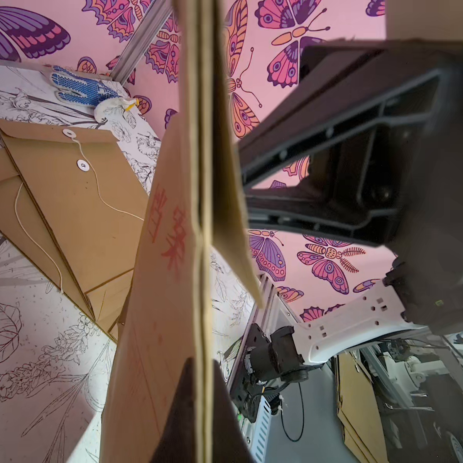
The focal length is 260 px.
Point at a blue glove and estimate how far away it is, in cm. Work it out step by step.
Location: (88, 92)
Edge pixels: (51, 80), (105, 99)
Size in pixels = √((105 - 51)² + (99 - 80)²) = 57 px
Physical size ≈ 12.3 cm
Distance from the camera = focal length × physical size / size in pixels = 260 × 12.3 / 57 = 56.1 cm
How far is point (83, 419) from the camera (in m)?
0.314
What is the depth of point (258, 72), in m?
0.645
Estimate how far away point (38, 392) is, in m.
0.295
